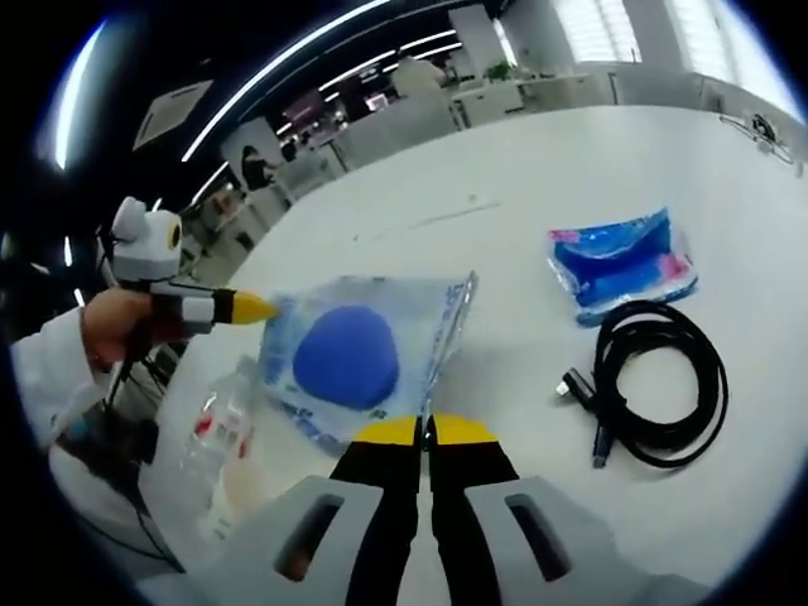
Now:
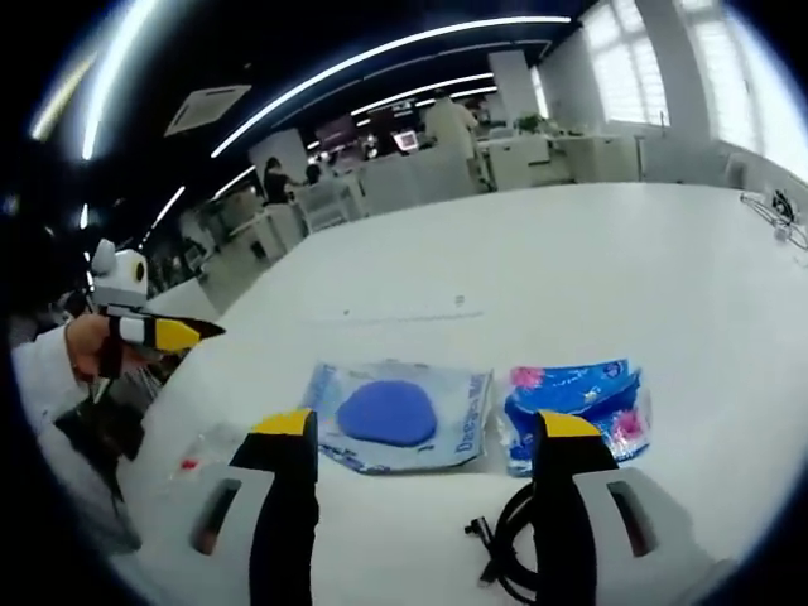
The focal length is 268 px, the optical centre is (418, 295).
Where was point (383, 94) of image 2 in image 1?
[346, 65]
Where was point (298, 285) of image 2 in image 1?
[298, 236]
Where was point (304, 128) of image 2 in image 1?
[271, 114]
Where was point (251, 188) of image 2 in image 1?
[228, 185]
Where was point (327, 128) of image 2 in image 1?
[296, 106]
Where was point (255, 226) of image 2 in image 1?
[239, 217]
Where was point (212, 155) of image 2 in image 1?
[183, 160]
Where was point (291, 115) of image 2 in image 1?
[254, 104]
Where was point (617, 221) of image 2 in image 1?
[604, 131]
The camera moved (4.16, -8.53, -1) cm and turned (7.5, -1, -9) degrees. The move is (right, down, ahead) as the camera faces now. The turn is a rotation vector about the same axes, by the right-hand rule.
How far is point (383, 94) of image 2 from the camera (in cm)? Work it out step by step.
Same point in image 1: (346, 65)
Lens distortion: too large to triangulate
Depth by eye ≈ 369.8 cm
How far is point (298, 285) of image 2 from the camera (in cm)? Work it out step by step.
Same point in image 1: (298, 236)
Lens distortion: too large to triangulate
Depth by eye ≈ 63.4 cm
